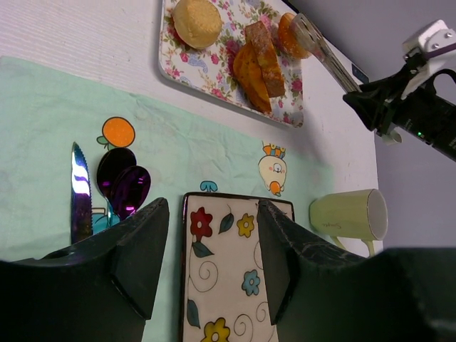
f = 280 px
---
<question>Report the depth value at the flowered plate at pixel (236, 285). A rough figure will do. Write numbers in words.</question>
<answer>three hundred seventy-two millimetres</answer>
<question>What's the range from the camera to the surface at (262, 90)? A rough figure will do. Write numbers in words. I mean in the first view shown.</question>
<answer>four hundred ten millimetres</answer>
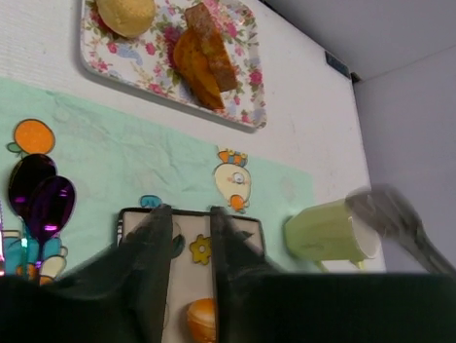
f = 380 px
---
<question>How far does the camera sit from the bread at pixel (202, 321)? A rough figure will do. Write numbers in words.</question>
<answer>three hundred sixty-eight millimetres</answer>
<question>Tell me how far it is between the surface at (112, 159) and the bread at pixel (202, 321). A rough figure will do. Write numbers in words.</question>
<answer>one hundred eighty-three millimetres</answer>
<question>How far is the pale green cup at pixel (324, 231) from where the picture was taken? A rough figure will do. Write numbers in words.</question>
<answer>five hundred seven millimetres</answer>
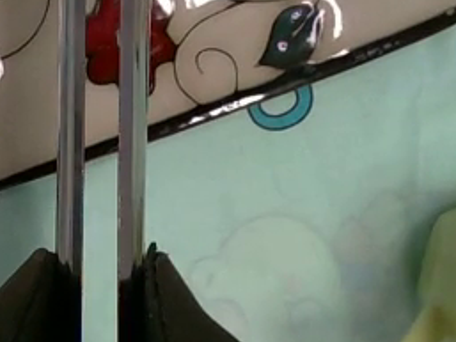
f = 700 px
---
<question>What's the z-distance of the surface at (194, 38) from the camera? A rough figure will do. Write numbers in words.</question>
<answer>two hundred forty-eight millimetres</answer>
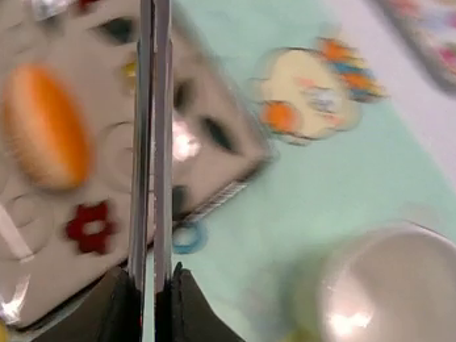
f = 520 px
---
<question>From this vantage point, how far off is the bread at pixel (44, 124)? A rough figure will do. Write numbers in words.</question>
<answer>three hundred two millimetres</answer>
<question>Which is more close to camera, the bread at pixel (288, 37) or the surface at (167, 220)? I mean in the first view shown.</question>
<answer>the surface at (167, 220)</answer>
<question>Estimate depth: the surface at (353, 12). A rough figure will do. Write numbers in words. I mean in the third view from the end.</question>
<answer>seven hundred fifty-three millimetres</answer>
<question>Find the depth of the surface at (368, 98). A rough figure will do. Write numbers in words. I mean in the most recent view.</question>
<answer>three hundred eighty-seven millimetres</answer>
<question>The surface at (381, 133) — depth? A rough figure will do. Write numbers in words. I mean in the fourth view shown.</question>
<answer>three hundred eighty-three millimetres</answer>
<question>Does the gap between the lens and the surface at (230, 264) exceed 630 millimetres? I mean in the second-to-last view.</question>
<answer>no</answer>
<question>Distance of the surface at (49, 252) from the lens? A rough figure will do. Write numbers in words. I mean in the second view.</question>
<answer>three hundred twelve millimetres</answer>
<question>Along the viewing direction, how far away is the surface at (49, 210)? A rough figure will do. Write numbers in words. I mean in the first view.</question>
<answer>two hundred fifty millimetres</answer>
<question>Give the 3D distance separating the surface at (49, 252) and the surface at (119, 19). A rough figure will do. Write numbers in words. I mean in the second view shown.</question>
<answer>two hundred forty-three millimetres</answer>
